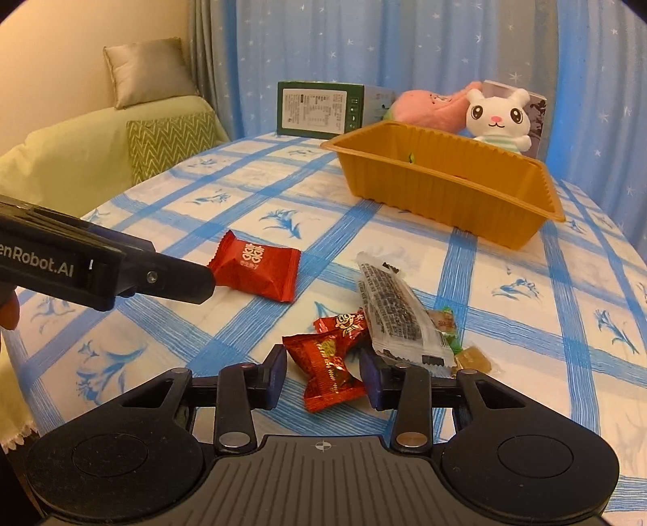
[request] Say which is more distant from the camera: the orange-red wrapper at (x=241, y=265) or the white plush rabbit.
[reply] the white plush rabbit
